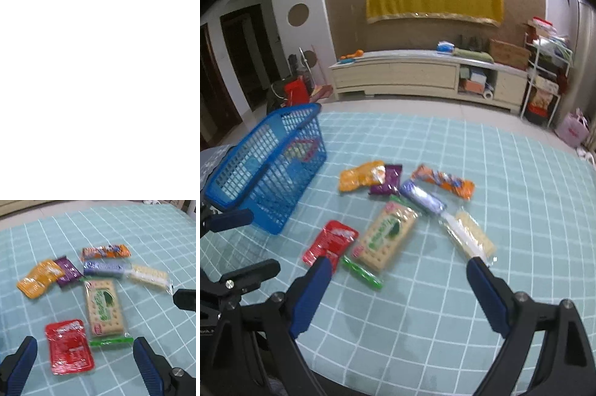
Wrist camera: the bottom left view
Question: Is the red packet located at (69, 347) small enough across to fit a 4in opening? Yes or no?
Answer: yes

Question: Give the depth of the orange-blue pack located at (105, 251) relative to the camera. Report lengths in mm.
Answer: 344mm

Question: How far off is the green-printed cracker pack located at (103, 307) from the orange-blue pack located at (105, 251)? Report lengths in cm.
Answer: 13.7cm

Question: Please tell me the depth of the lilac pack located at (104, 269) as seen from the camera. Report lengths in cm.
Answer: 31.9cm

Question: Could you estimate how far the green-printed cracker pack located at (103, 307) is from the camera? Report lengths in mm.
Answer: 268mm

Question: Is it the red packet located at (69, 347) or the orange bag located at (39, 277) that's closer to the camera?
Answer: the red packet

